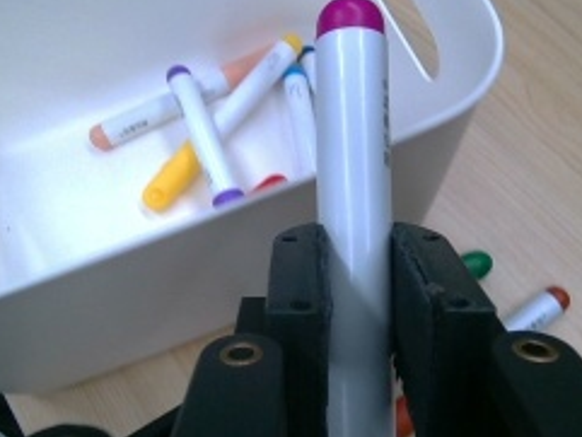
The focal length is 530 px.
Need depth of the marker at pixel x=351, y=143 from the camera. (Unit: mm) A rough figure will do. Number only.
98
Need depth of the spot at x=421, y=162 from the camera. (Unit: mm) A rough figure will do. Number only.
176
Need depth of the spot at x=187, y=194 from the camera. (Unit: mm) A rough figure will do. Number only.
308
